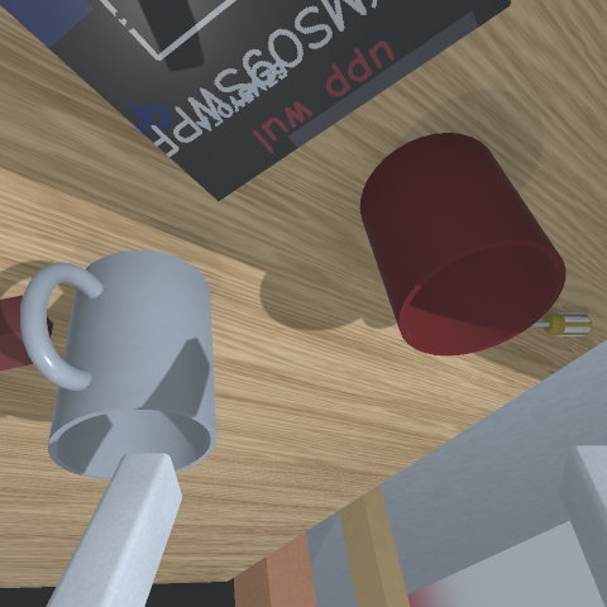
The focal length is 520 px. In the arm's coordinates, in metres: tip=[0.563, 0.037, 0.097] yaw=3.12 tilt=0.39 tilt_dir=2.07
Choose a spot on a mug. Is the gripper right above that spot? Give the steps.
Mug: at (448, 221)
Where the gripper would land: (288, 137)
Gap right in the image ≈ 0.064 m
Gap up in the image ≈ -0.035 m
Image right, in the arm's axes = (cos(yaw), sin(yaw)) = (cos(3.12), sin(3.12)) = (-1.000, 0.022)
Image up, in the arm's axes = (-sin(yaw), cos(yaw)) = (-0.022, -1.000)
Move = gap right × image right + gap up × image up = 0.064 × (-1.000, 0.022) + (-0.035) × (-0.022, -1.000) = (-0.063, 0.036) m
New position = tip + move = (0.563, 0.037) + (-0.063, 0.036) = (0.500, 0.073) m
Distance to move = √((-0.063)² + 0.036²) = 0.073 m
Lined up (within 0.02 m)? 0.073 ≥ 0.02, so no
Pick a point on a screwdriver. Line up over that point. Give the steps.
Screwdriver: at (567, 324)
Where the gripper would land: (288, 137)
Gap right in the image ≈ 0.203 m
Gap up in the image ≈ -0.218 m
Image right, in the arm's axes = (cos(yaw), sin(yaw)) = (cos(3.12), sin(3.12)) = (-1.000, 0.022)
Image up, in the arm's axes = (-sin(yaw), cos(yaw)) = (-0.022, -1.000)
Move = gap right × image right + gap up × image up = 0.203 × (-1.000, 0.022) + (-0.218) × (-0.022, -1.000) = (-0.198, 0.222) m
New position = tip + move = (0.563, 0.037) + (-0.198, 0.222) = (0.365, 0.259) m
Distance to move = √((-0.198)² + 0.222²) = 0.297 m
Lined up before the move (within 0.02 m)? 0.297 ≥ 0.02, so no
